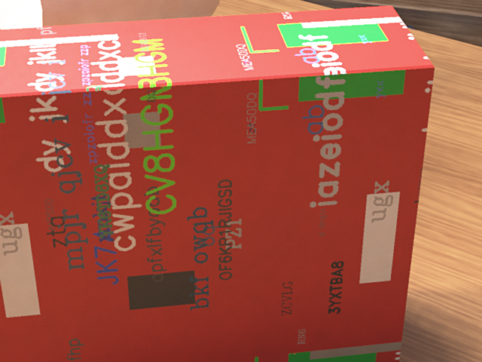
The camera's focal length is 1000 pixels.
Which is closer to where the photo was taken from, the surface at x=71, y=316 or the surface at x=430, y=147?
Answer: The surface at x=71, y=316 is nearer.
depth of the surface at x=324, y=334
Report lengths in centimeters.
Answer: The surface at x=324, y=334 sits about 44.1 cm away.
Is the surface at x=10, y=111 set back farther from the camera than the surface at x=315, y=248? (yes/no)
Answer: No.
How far is the surface at x=259, y=23 located from the surface at x=255, y=105 in centimeters?
Answer: Best guess: 4.9 cm.
What's the camera depth reading for the surface at x=255, y=105 in centimeters?
Answer: Maybe 37.3 cm.
Is the camera more than 100 cm away from the surface at x=259, y=23? (yes/no)
Answer: No.
